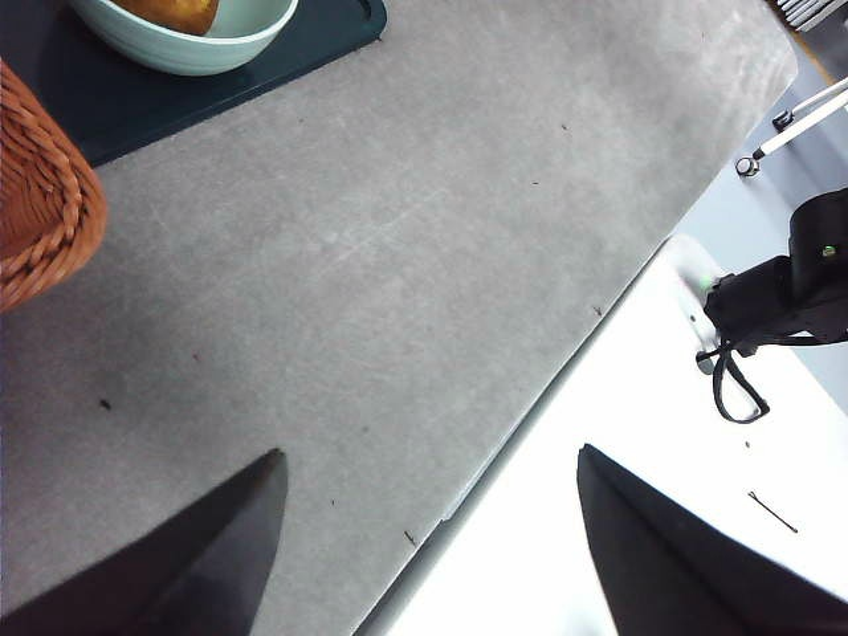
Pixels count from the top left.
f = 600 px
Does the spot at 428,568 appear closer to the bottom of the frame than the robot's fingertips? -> Yes.
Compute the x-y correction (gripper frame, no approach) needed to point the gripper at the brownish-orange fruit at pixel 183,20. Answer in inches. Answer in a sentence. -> In the tool frame, pointing the fingers straight at the brownish-orange fruit at pixel 183,20 calls for a shift of 5.1 inches left and 4.2 inches up.
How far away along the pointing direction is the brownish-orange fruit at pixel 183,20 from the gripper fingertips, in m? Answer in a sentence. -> The forward offset of the brownish-orange fruit at pixel 183,20 from the gripper's fingertips along the gripper's axis is 0.239 metres.
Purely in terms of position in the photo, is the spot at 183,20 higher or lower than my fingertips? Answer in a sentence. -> The spot at 183,20 is higher in the photo.
